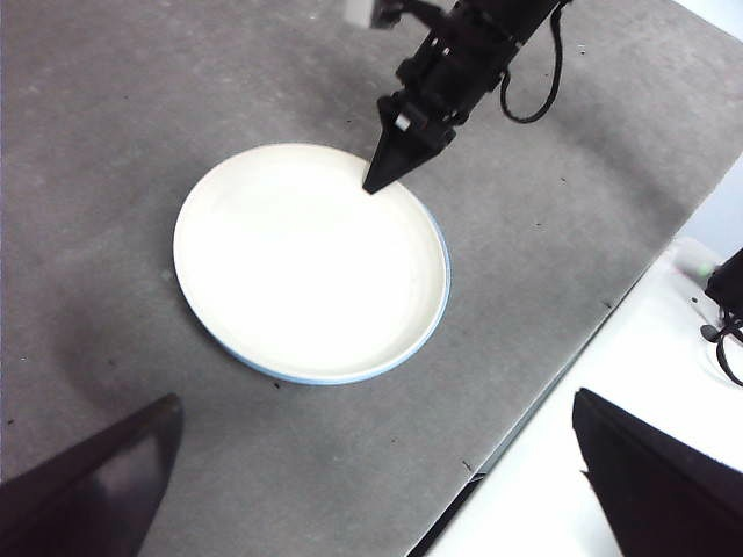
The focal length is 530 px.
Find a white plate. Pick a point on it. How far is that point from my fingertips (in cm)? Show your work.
Where the fingertips would meet: pixel (384, 405), depth ≈ 12.3 cm
White plate: pixel (314, 275), depth ≈ 43.3 cm
Forward = object depth - fingertip depth = 43.3 - 12.3 = 31.0 cm
Right of the fingertips ≈ -5.6 cm
Down from the fingertips ≈ -3.2 cm
Straight-line distance = sqrt(forward^2 + right^2 + down^2) = sqrt(31.0^2 + (-5.6)^2 + (-3.2)^2) = 31.7 cm
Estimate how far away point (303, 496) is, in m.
0.372
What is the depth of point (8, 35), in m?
0.565
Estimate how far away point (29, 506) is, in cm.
7.6
